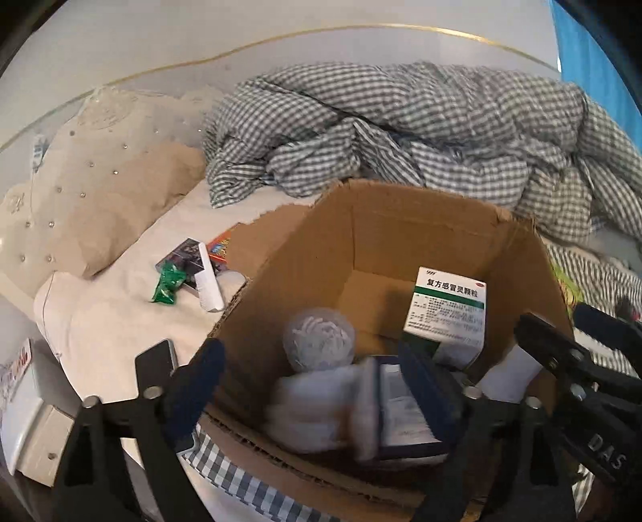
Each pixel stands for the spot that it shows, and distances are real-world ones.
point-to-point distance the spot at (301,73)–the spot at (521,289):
62.9 cm
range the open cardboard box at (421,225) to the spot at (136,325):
46.3 cm
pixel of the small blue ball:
not in frame
